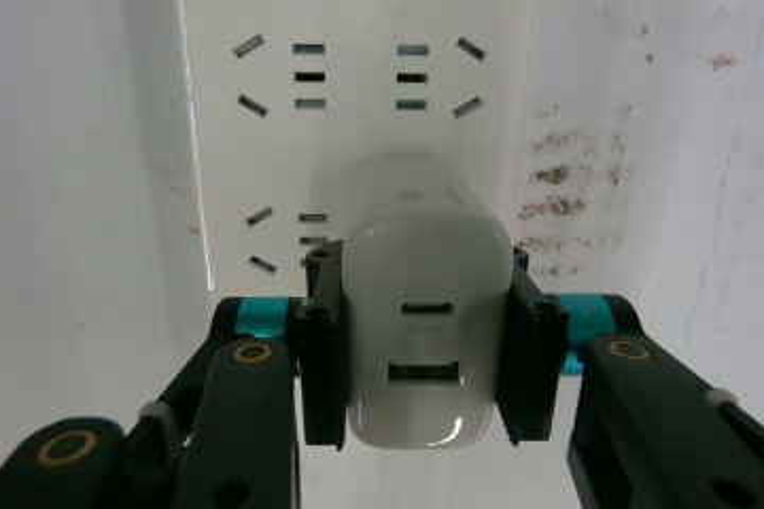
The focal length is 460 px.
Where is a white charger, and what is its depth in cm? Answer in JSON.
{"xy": [425, 327], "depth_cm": 8.5}
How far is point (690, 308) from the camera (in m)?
0.17
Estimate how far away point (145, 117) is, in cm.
14.1
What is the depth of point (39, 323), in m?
0.16
